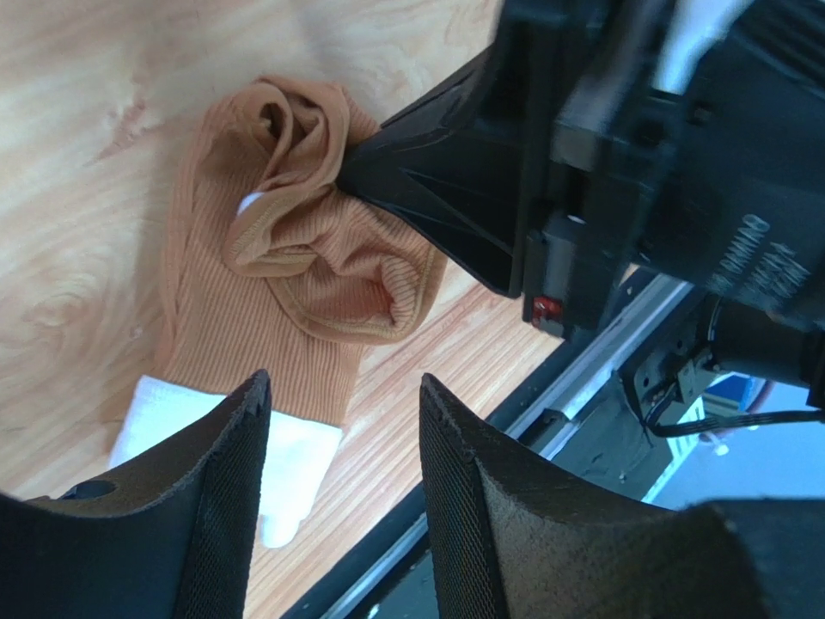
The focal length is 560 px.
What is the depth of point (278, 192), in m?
0.182
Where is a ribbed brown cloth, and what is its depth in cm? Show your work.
Location: (302, 278)
Opposite edges: (169, 211), (439, 282)
Span in pixels = sqrt((439 - 169)^2 + (282 - 211)^2) = 279 px
Real span: about 10.4 cm
Distance from the camera = focal length * real span / span in pixels = 560 * 10.4 / 279 = 20.9 cm
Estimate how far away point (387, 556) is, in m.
0.283
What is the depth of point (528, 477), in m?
0.082
